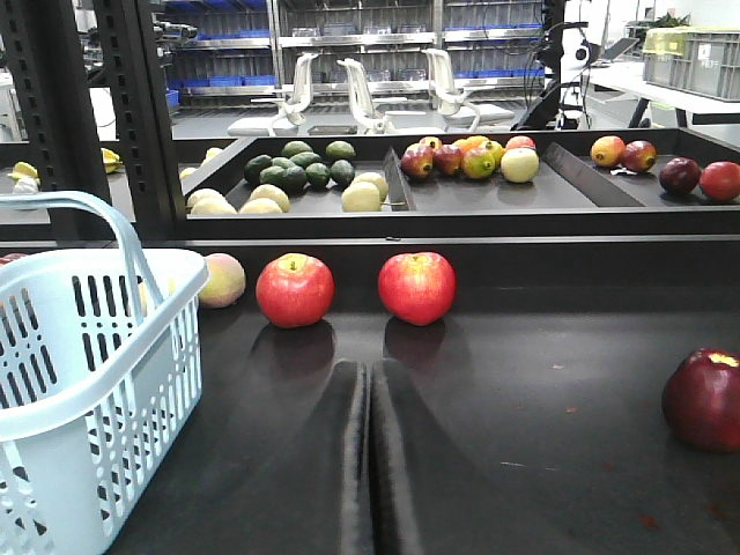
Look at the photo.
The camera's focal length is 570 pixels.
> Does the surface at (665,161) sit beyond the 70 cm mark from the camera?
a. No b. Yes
b. Yes
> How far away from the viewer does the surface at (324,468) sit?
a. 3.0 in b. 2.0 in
a. 3.0 in
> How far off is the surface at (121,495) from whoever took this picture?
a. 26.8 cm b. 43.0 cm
b. 43.0 cm
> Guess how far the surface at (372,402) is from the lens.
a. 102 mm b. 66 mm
a. 102 mm
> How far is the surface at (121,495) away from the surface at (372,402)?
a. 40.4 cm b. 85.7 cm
a. 40.4 cm
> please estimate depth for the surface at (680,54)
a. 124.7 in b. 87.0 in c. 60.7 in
b. 87.0 in
